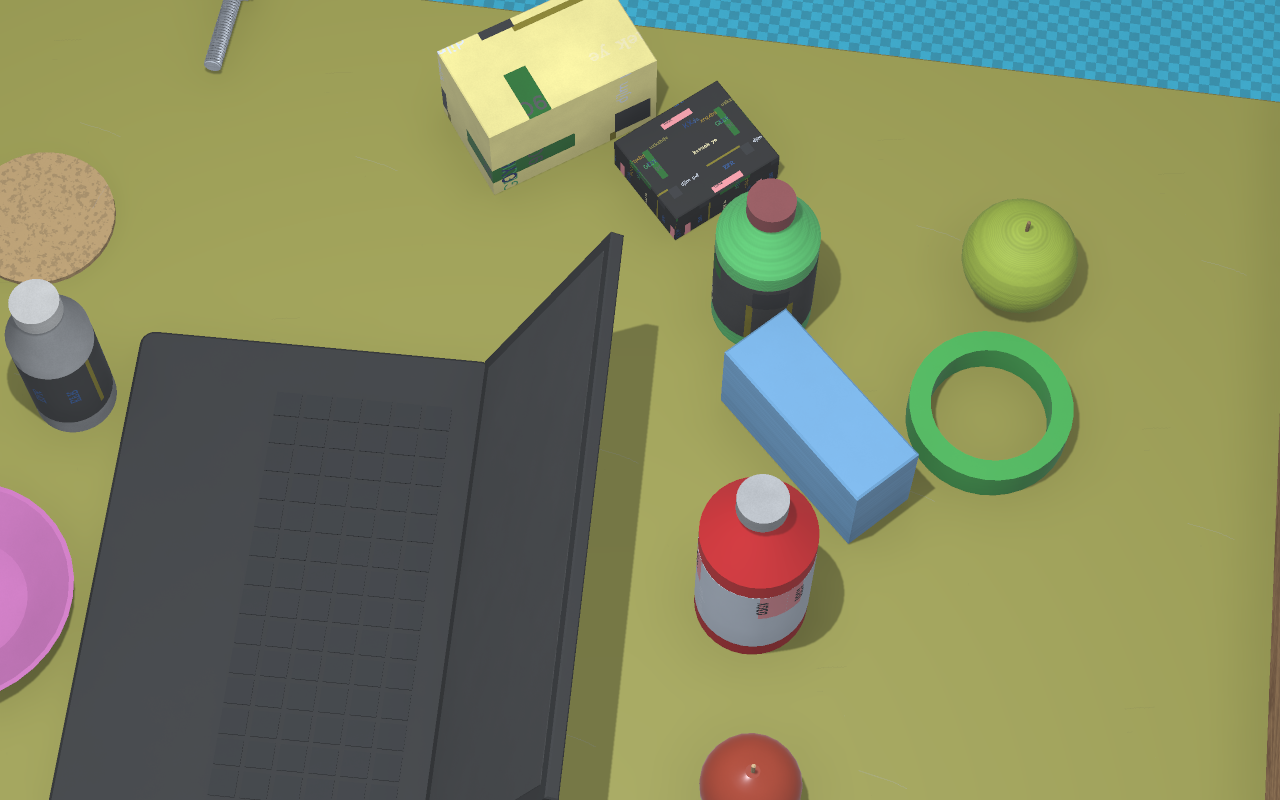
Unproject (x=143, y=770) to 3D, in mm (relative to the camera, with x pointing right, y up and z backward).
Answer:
(-294, -219, -1547)

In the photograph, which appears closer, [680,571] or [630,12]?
[680,571]

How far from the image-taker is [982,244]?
164.6 cm

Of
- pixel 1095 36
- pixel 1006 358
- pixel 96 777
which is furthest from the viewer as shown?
pixel 1095 36

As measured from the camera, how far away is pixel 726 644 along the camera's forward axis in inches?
62.45

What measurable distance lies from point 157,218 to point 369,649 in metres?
0.340

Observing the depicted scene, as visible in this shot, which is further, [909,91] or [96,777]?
[909,91]

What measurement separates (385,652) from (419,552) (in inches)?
2.65

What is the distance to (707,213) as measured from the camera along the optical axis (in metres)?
1.708

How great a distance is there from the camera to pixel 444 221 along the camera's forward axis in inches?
67.58

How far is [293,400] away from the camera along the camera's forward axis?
164.7cm

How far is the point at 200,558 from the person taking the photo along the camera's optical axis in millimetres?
1604

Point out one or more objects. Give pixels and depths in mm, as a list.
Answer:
- laptop (345, 567): 1601 mm

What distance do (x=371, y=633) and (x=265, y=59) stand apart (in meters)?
0.425

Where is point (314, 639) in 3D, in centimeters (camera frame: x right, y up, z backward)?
(-19.7, -14.5, -158.1)

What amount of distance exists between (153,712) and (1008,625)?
1.705ft

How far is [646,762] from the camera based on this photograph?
5.128ft

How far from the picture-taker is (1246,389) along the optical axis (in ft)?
5.473
